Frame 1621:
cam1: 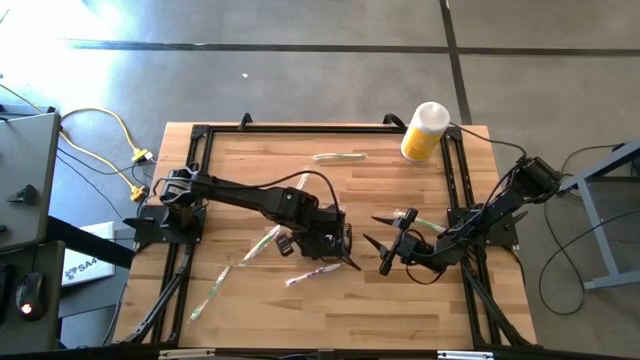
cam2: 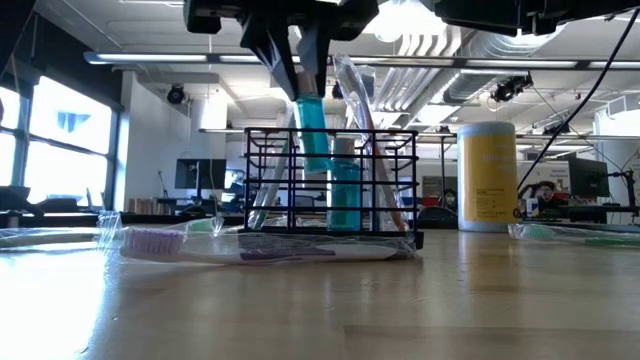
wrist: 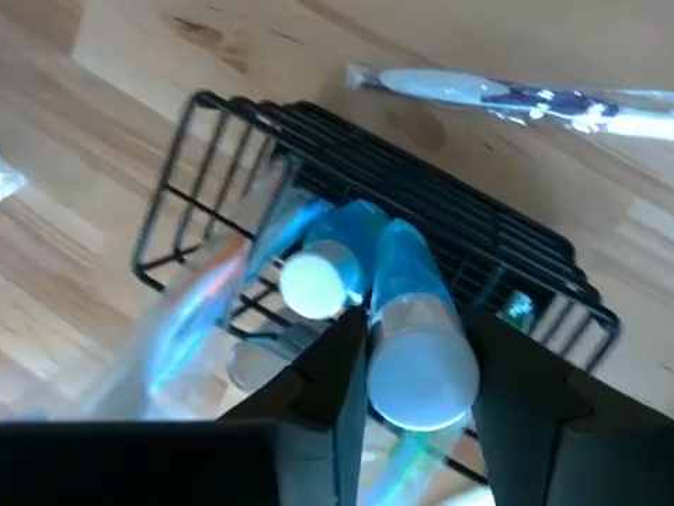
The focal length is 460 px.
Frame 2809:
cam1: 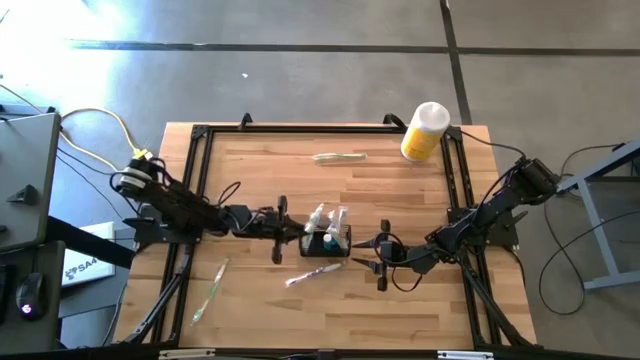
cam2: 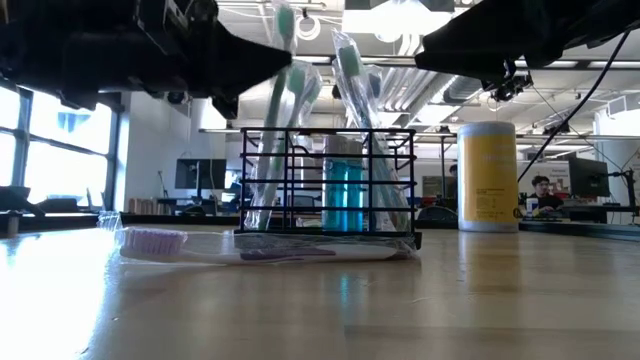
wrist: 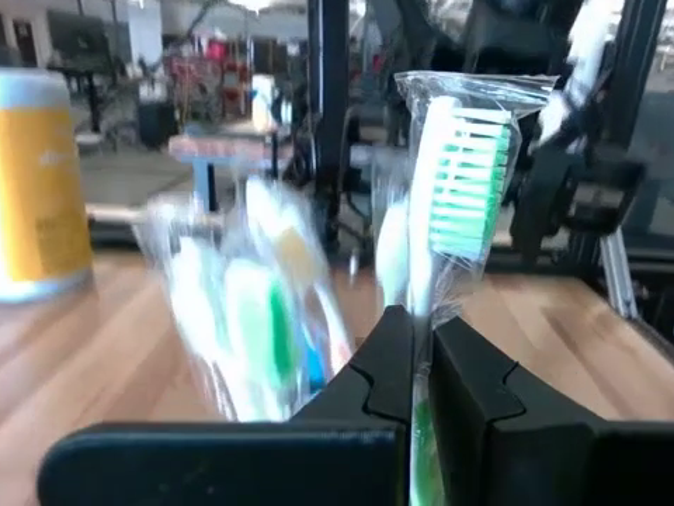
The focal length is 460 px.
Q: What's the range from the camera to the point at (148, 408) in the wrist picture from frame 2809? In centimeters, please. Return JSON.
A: {"value_cm": 34.7}
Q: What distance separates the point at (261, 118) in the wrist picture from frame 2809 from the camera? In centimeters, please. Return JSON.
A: {"value_cm": 200.1}
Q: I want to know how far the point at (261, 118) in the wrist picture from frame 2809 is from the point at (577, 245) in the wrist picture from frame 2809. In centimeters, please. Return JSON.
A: {"value_cm": 164.8}
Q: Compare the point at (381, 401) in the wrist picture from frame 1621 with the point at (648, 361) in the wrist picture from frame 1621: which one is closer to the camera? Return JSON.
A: {"value": "point at (381, 401) in the wrist picture from frame 1621"}
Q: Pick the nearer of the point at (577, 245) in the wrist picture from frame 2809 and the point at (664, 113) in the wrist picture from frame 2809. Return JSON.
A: {"value": "point at (577, 245) in the wrist picture from frame 2809"}
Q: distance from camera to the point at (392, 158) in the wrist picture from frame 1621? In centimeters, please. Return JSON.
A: {"value_cm": 22.6}
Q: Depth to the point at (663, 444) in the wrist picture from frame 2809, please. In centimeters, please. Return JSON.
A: {"value_cm": 3.2}
